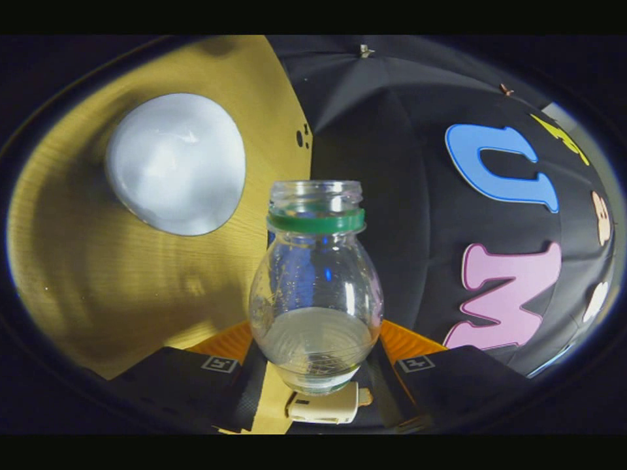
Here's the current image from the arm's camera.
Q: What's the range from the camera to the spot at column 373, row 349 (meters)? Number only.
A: 0.092
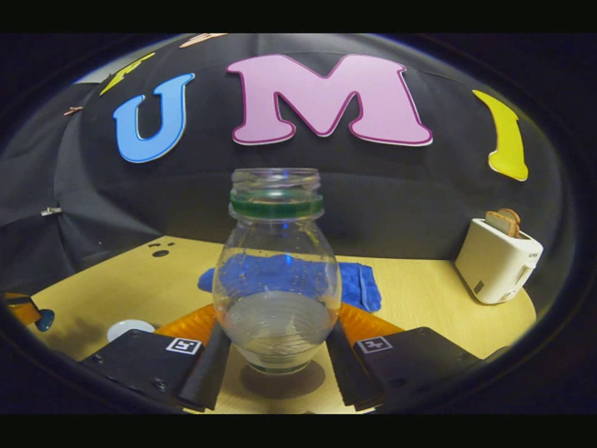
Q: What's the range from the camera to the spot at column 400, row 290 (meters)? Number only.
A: 0.314
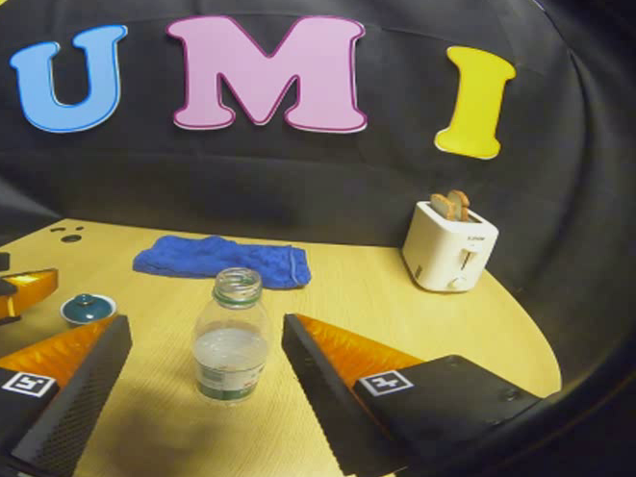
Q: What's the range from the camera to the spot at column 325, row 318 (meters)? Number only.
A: 0.489
